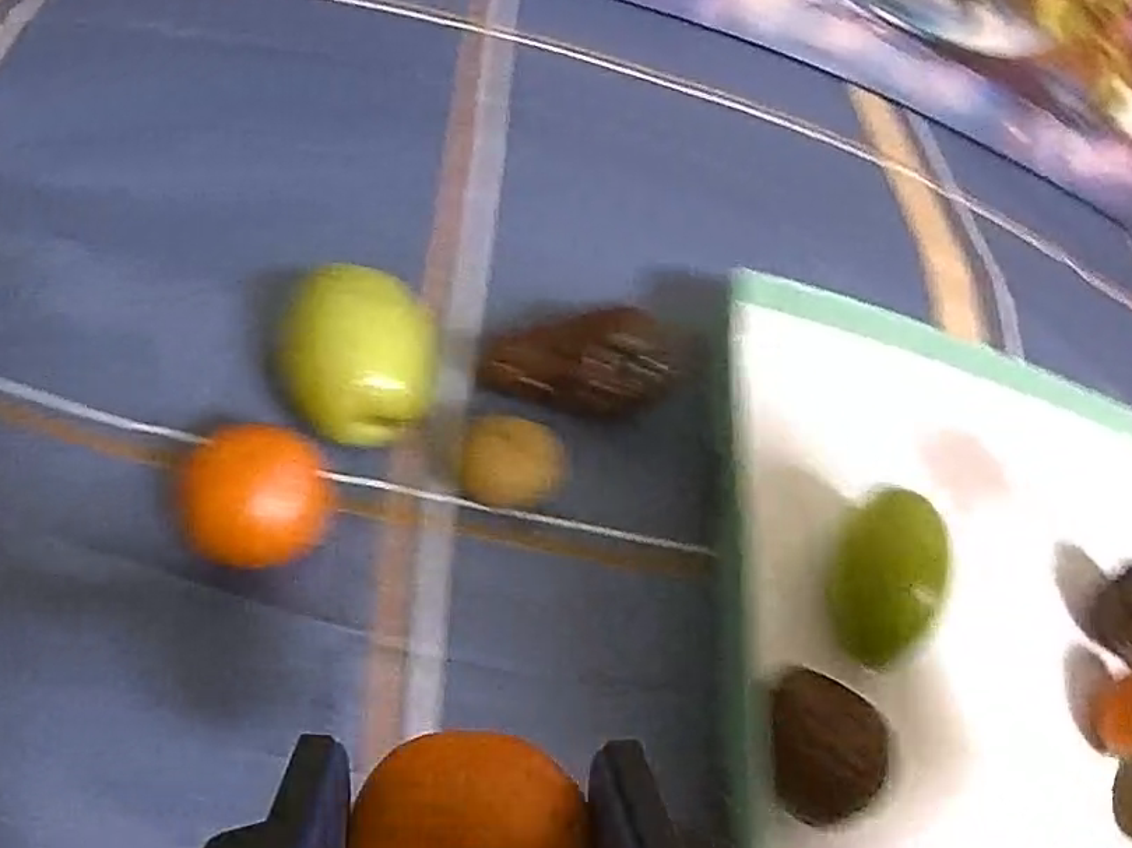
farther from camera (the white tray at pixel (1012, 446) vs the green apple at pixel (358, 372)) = the white tray
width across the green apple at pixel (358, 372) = 4cm
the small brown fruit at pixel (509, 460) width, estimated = 3cm
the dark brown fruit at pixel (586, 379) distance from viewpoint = 23cm
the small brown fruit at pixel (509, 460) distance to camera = 22cm
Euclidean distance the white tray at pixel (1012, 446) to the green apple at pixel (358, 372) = 26cm
